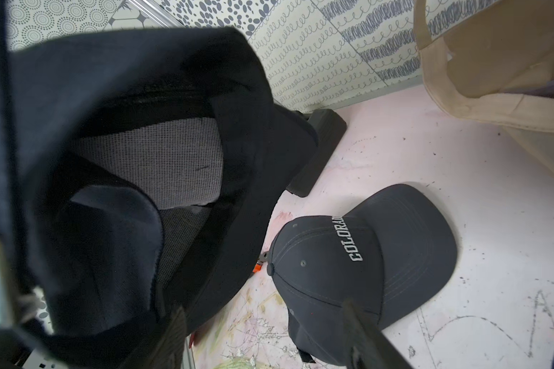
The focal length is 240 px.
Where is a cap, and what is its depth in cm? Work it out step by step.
Location: (378, 256)
Opposite edges: (289, 314), (432, 203)
Size in the image = sqrt((432 - 289)^2 + (314 - 203)^2) = 181 px
Real size: about 21.7 cm
Distance = focal length * real size / size in the image = 240 * 21.7 / 181 = 28.8 cm
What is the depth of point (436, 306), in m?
0.254
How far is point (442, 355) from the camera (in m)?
0.232
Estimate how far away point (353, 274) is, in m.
0.281
